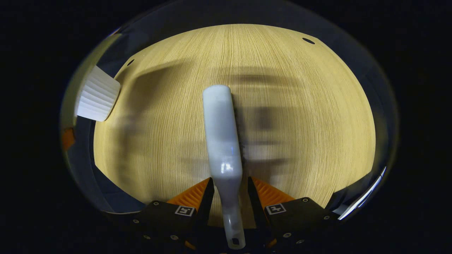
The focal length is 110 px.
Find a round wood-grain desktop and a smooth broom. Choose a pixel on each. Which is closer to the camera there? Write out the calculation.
Round wood-grain desktop: pixel (300, 116), depth ≈ 14.7 cm
Smooth broom: pixel (222, 134), depth ≈ 11.7 cm
Depths: 11.7 < 14.7
Closer: smooth broom
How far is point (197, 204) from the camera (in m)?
0.078
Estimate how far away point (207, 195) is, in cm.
9.8
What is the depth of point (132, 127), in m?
0.178
